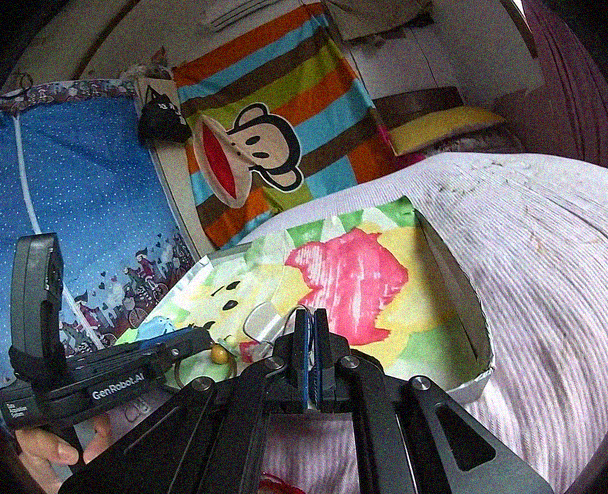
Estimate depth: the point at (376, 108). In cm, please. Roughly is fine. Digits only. 126
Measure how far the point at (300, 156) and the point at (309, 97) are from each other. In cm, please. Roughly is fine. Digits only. 44
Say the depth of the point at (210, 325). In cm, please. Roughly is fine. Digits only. 25
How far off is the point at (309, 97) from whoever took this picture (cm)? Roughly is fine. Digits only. 127
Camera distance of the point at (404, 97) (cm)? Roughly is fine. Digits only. 119
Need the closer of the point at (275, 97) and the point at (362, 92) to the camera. point at (362, 92)
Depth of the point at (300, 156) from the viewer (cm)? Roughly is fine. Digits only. 136
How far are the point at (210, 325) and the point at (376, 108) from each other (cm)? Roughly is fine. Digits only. 157
